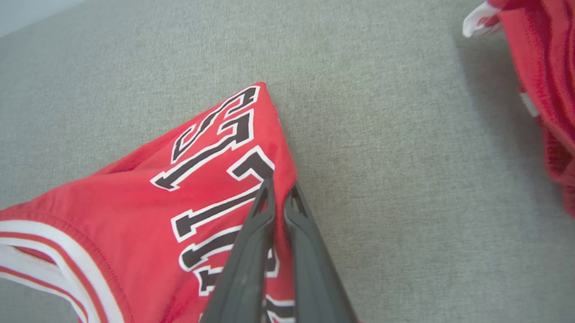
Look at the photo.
* **the grey cushion near (382, 157) or the spot at pixel (112, 42) farther away:** spot at pixel (112, 42)
* **range to the spot at pixel (397, 33) (m):** 0.16
* **estimated depth of the spot at pixel (217, 54) (m):** 0.19
* **distance from camera to the spot at pixel (122, 97) (m):** 0.19
* **the spot at pixel (462, 219) camera distance (m):** 0.13
* **3D dist the spot at pixel (112, 42) to the spot at pixel (149, 131) (m):** 0.13
* **distance from camera to the spot at pixel (360, 101) (m):** 0.15
